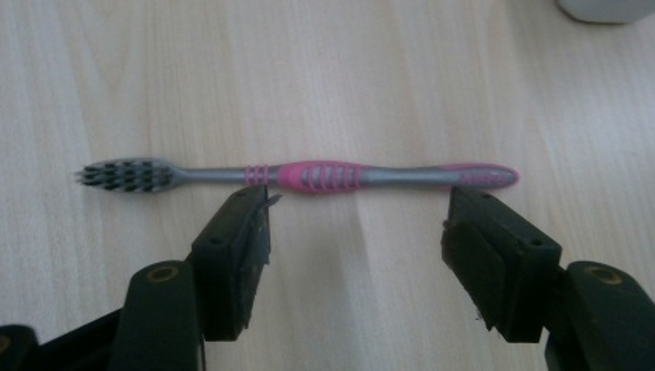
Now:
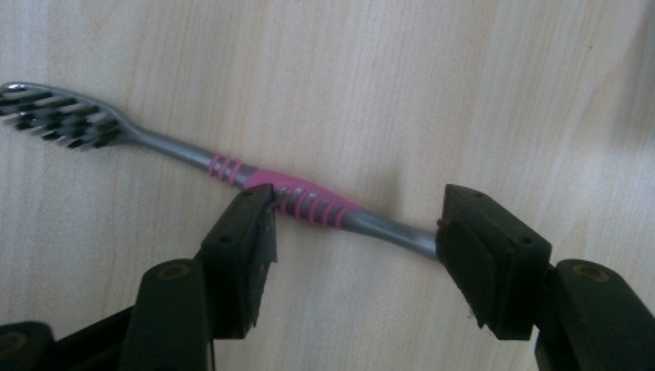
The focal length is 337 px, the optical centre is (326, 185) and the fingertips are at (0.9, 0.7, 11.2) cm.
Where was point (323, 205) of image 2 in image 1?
[341, 173]
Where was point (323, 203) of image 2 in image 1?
[341, 172]
